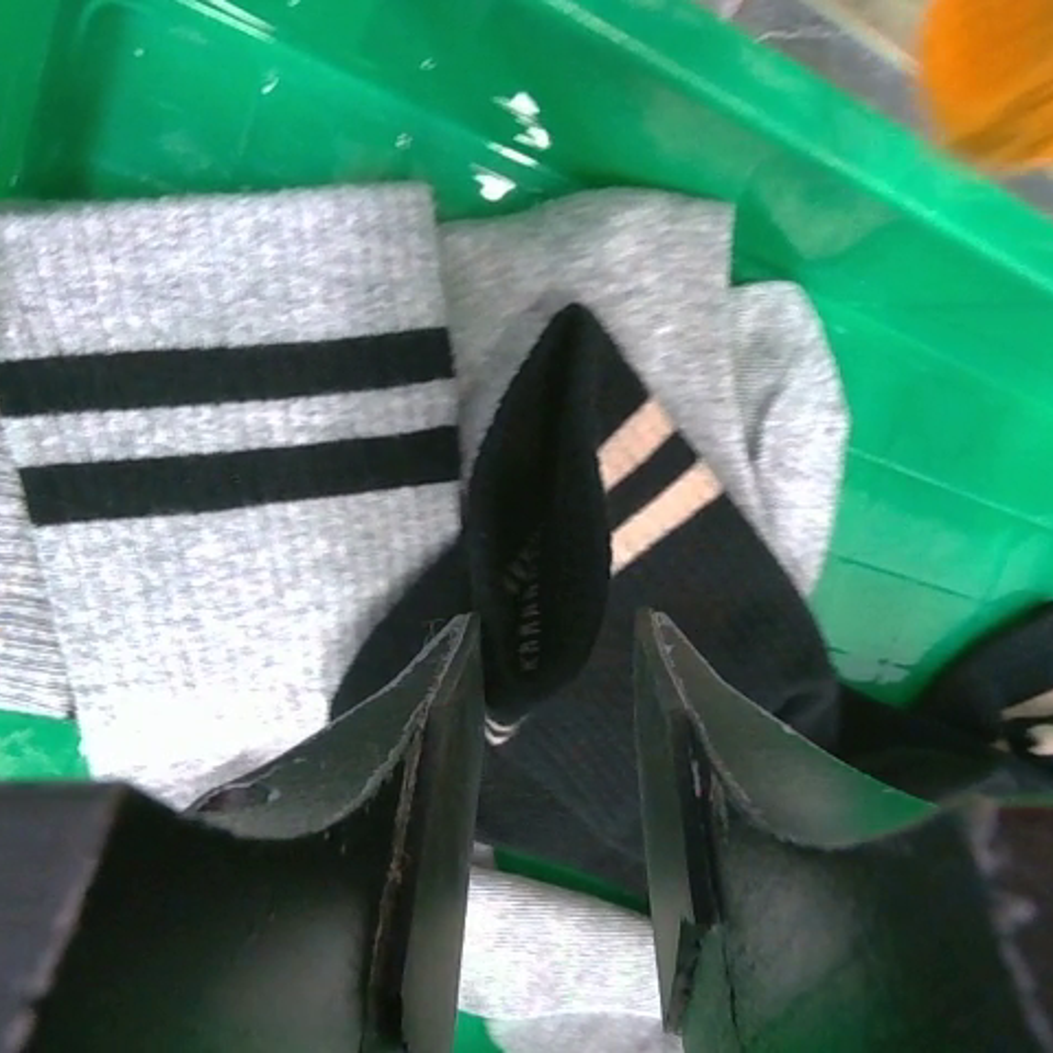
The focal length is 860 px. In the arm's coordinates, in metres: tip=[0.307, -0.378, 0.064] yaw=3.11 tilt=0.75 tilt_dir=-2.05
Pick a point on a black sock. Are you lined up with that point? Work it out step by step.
Black sock: pixel (547, 485)
Spot straight below the gripper: (545, 626)
Gap right in the picture ≈ 0.004 m
Gap up in the picture ≈ 0.023 m
Picture right, in the arm's axes = (cos(yaw), sin(yaw)) = (cos(3.11), sin(3.11)) = (-1.000, 0.032)
Picture up, in the arm's axes = (-sin(yaw), cos(yaw)) = (-0.032, -1.000)
Move = gap right × picture right + gap up × picture up = 0.004 × (-1.000, 0.032) + 0.023 × (-0.032, -1.000) = (-0.005, -0.023) m
Goal = tip + move = (0.307, -0.378) + (-0.005, -0.023) = (0.302, -0.401) m
Distance to move = √((-0.005)² + (-0.023)²) = 0.024 m
Lined up (within 0.02 m)? 0.024 ≥ 0.02, so no
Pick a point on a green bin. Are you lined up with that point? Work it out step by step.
Green bin: pixel (950, 442)
Spot straight below the gripper: (545, 626)
Gap right in the picture ≈ 0.128 m
Gap up in the picture ≈ 0.023 m
Picture right, in the arm's axes = (cos(yaw), sin(yaw)) = (cos(3.11), sin(3.11)) = (-1.000, 0.032)
Picture up, in the arm's axes = (-sin(yaw), cos(yaw)) = (-0.032, -1.000)
Move = gap right × picture right + gap up × picture up = 0.128 × (-1.000, 0.032) + 0.023 × (-0.032, -1.000) = (-0.129, -0.019) m
Goal = tip + move = (0.307, -0.378) + (-0.129, -0.019) = (0.178, -0.397) m
Distance to move = √((-0.129)² + (-0.019)²) = 0.130 m
Lined up (within 0.02 m)? 0.130 ≥ 0.02, so no
